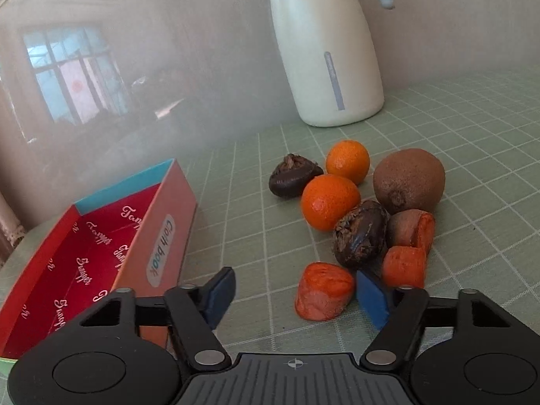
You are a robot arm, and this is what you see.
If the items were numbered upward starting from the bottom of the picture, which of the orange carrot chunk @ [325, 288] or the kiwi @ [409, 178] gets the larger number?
The kiwi.

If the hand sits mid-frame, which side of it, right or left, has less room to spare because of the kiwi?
Right.

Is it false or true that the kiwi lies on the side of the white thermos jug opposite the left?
True.

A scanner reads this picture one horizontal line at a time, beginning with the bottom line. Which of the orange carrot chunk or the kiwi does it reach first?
The orange carrot chunk.

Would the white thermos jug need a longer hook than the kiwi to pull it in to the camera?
Yes.

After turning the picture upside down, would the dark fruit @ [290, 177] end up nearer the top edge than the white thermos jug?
Yes.

